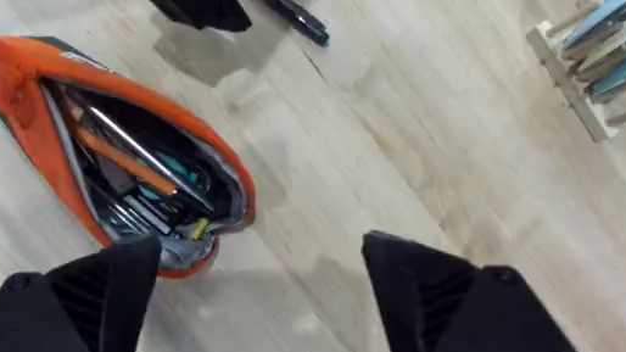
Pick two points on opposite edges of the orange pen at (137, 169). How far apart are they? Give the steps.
Real size ≈ 8.8 cm
Opposite edges: (74, 129), (174, 193)
Apparent size = √((174 - 74)² + (193 - 129)²) = 119 px
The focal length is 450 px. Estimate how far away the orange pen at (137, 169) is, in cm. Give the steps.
Distance from the camera = focal length × real size / apparent size = 450 × 8.8 / 119 = 33.3 cm
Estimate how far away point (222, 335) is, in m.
0.38
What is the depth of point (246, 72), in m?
0.40
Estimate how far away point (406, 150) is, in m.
0.41
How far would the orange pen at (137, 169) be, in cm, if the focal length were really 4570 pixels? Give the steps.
Distance from the camera = focal length × real size / apparent size = 4570 × 8.8 / 119 = 337.9 cm
